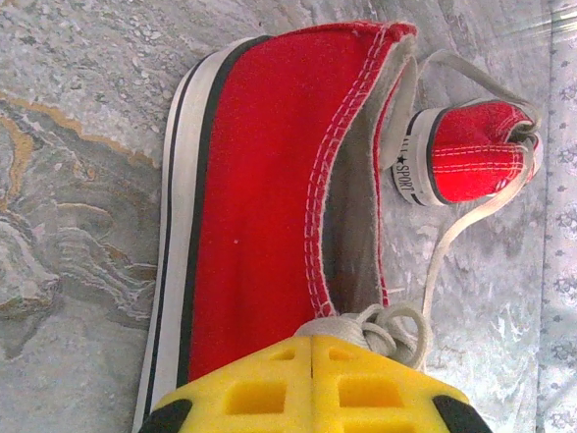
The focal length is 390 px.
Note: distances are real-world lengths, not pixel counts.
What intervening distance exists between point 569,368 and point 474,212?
551 mm

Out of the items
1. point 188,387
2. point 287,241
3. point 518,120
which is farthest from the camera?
point 518,120

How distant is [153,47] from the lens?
5.20 inches

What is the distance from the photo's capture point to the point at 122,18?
124mm

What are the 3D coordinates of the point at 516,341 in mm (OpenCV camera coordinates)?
(306, 167, 504)

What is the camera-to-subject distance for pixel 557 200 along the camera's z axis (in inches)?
26.64

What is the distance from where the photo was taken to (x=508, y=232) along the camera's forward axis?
461 mm

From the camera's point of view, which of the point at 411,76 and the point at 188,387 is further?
the point at 411,76

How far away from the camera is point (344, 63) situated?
105mm

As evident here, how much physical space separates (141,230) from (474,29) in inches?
14.73

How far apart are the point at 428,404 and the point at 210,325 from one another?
6.6cm

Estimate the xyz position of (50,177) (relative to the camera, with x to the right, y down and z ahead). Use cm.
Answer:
(-6.8, -1.1, 11.1)

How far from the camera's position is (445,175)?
0.745 ft

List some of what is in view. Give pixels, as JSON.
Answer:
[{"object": "loose lace", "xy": [449, 234]}, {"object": "white lace", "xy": [381, 324]}]

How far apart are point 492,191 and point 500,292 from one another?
0.27 m

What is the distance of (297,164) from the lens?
0.342 ft

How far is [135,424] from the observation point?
130mm

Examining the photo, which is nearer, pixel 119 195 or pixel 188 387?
pixel 188 387
